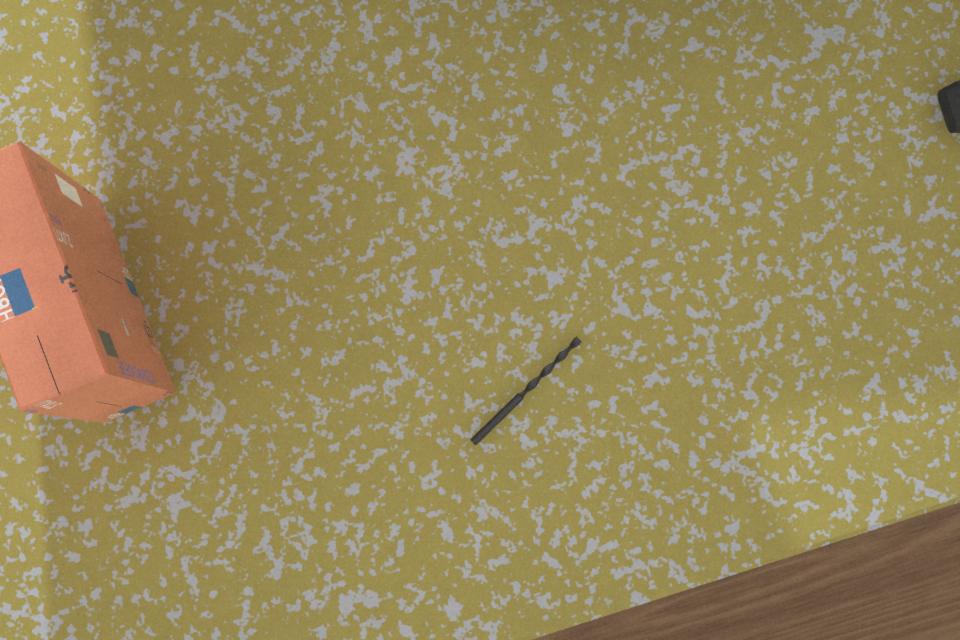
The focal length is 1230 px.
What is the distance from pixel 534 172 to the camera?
459mm

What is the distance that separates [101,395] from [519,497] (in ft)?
0.490

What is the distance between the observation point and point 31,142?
460 millimetres

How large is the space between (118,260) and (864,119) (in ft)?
0.916

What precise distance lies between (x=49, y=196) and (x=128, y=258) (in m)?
0.073

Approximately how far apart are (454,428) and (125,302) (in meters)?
0.124

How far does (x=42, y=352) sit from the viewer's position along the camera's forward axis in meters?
0.367

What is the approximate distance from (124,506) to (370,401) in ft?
0.314

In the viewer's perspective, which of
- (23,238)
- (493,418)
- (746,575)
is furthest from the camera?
(746,575)

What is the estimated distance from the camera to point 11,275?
37.0 cm

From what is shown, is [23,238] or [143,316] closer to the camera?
[23,238]

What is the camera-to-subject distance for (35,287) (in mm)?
370

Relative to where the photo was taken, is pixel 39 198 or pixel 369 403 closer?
pixel 39 198

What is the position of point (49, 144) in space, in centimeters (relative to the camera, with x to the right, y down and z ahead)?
(-16.1, -6.5, 46.0)

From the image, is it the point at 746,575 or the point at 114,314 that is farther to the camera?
the point at 746,575

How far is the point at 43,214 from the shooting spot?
0.373m

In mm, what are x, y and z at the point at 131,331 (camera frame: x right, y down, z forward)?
(-118, 4, 418)

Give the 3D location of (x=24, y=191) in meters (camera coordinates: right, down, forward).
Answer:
(-0.138, -0.039, 0.374)

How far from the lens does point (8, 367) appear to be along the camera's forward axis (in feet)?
1.204

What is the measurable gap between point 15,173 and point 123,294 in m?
0.068

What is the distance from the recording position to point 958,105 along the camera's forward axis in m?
0.452

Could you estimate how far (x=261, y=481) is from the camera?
0.444 m

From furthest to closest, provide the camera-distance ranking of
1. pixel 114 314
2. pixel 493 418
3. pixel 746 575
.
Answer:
pixel 746 575
pixel 493 418
pixel 114 314
